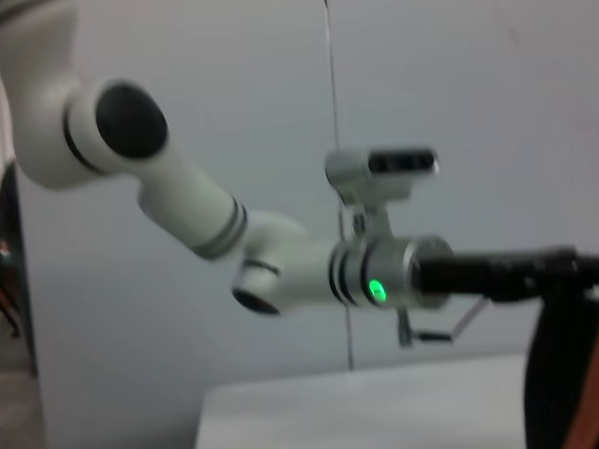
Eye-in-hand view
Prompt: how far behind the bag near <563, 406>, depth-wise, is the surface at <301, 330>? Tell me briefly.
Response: Roughly 56.3 cm.

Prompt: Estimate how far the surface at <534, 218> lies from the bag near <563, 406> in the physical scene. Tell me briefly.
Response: Approximately 61.2 cm.

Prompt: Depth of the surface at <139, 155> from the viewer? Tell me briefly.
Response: I'd estimate 51.9 cm.

